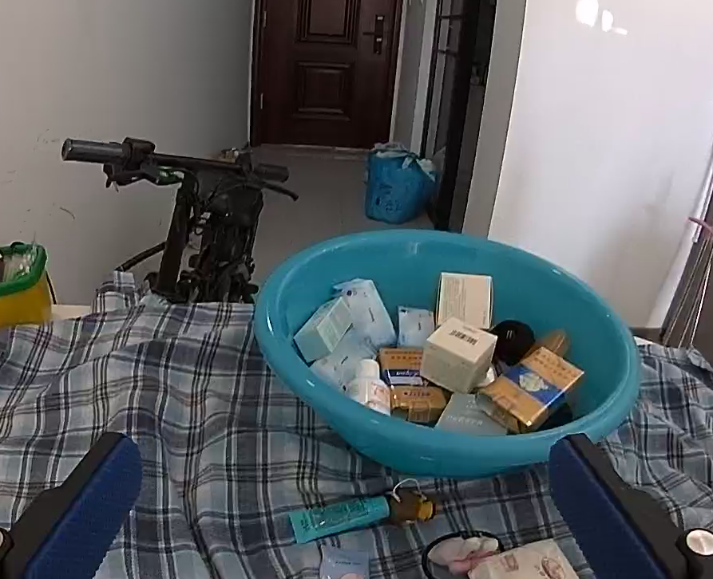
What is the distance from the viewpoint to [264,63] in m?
3.785

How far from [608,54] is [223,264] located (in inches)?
55.53

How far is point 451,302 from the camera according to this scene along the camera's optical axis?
510mm

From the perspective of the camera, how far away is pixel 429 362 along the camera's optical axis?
443mm

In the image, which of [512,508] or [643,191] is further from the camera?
[643,191]

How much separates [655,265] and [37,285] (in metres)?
2.058

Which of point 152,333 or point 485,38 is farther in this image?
point 485,38

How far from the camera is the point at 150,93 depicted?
5.417 ft

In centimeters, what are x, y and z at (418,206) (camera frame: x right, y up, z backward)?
(36.7, 48.6, -285.0)

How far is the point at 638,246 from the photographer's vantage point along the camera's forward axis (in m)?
1.720

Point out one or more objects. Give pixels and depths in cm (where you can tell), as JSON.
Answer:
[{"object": "pink-and-white ornament", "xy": [462, 552], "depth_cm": 28.1}, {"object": "teal tube", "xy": [338, 514], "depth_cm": 32.5}, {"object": "small dark brown bottle", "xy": [410, 506], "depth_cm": 33.2}, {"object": "black bicycle handlebar", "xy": [179, 167], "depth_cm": 77.7}, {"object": "little white bottle", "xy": [370, 387], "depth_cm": 41.0}, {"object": "round turquoise plastic basin", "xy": [602, 387]}]

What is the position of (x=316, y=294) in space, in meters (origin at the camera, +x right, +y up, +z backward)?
(-0.041, -0.005, -0.501)

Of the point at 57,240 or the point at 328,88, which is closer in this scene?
the point at 57,240

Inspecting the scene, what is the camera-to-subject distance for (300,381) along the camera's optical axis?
0.327m

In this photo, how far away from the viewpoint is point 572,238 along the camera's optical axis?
1.700 meters

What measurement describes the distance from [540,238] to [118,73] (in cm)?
156.5

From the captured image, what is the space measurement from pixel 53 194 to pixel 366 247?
37.25 inches

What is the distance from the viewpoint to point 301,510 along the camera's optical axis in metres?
0.332
